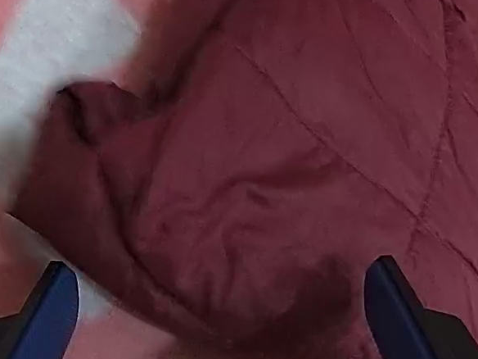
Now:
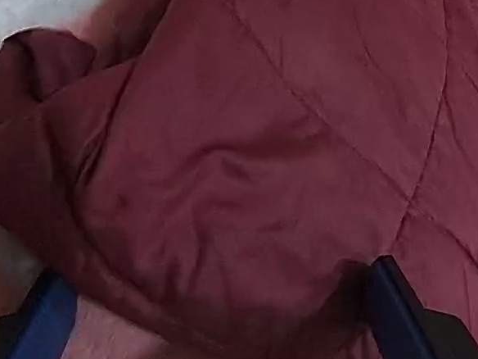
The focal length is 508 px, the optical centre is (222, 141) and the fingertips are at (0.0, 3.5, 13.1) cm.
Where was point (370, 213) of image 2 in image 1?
[380, 231]
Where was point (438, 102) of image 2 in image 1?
[440, 130]
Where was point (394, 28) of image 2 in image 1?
[397, 63]
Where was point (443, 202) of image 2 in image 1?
[446, 219]
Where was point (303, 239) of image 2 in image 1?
[320, 256]
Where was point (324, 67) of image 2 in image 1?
[333, 104]
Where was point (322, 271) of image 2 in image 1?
[339, 284]
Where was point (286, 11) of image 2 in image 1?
[298, 58]
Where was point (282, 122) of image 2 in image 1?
[298, 154]
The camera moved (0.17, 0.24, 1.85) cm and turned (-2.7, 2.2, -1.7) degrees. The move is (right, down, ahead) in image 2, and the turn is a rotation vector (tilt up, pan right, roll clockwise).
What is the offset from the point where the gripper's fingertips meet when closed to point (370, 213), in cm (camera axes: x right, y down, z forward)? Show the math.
Same point in image 1: (380, 231)
Lens distortion: too large to triangulate
Depth by eye ~ 12.8 cm
Right of the camera ~ 3.9 cm
Down from the camera ~ 1.9 cm
From the fingertips = (right, down, depth) - fingertips = (3.9, 1.9, 12.8) - (0.0, 3.5, 13.1) = (3.9, -1.6, -0.3) cm
Between the fingers? maybe
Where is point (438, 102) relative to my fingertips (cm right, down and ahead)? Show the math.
Same point in image 1: (440, 130)
Lens distortion: too large to triangulate
Depth by eye ~ 15.8 cm
Right of the camera ~ 7.2 cm
Down from the camera ~ -1.3 cm
From the fingertips = (right, down, depth) - fingertips = (7.2, -1.3, 15.8) - (0.0, 3.5, 13.1) = (7.2, -4.8, 2.7) cm
Between the fingers? no
